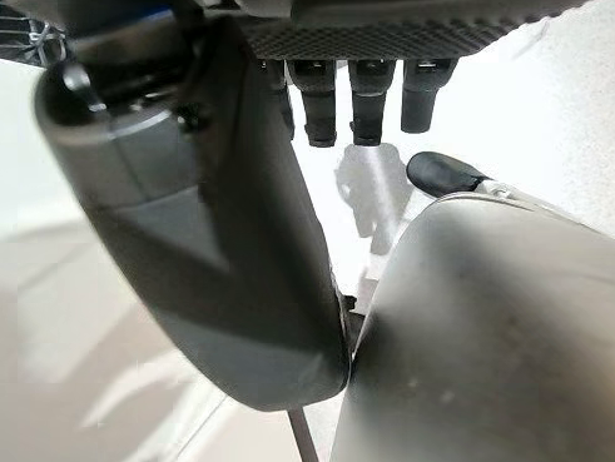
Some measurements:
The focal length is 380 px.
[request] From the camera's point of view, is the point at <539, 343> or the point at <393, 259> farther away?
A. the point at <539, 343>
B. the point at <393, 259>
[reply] B
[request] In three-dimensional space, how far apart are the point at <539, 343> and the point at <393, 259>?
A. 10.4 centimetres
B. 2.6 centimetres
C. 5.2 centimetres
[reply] C
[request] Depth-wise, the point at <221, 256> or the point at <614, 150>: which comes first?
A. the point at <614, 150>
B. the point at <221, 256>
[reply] B
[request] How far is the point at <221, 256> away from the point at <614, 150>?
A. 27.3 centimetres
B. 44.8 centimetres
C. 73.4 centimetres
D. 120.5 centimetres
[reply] C
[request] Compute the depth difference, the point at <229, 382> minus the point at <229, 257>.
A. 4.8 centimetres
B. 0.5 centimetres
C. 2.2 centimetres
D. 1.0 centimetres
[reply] C
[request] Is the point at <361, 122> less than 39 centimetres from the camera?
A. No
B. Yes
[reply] B
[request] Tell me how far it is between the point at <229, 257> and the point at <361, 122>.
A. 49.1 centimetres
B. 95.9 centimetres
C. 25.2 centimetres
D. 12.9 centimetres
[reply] D
